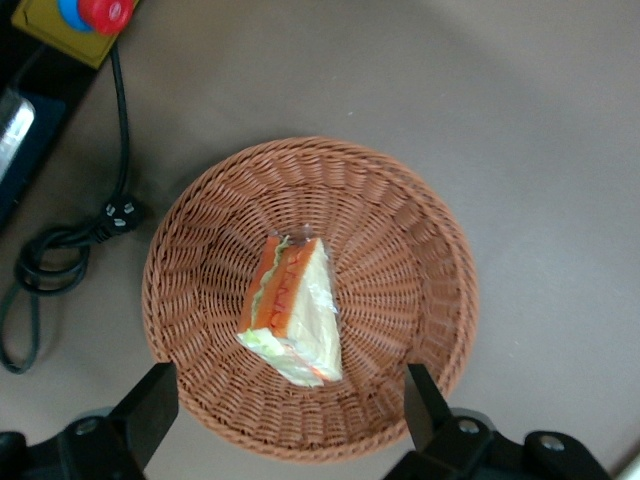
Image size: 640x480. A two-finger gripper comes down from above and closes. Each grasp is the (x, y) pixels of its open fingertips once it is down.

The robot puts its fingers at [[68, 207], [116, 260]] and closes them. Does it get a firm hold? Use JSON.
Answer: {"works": false, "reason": "blocked"}

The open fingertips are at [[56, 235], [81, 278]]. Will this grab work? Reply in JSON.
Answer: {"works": false, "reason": "too_narrow"}

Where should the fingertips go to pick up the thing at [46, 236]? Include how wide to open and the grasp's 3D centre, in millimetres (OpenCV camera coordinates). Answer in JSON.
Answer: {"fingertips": [[50, 217], [93, 291]], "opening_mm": 83, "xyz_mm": [-248, 10, 382]}

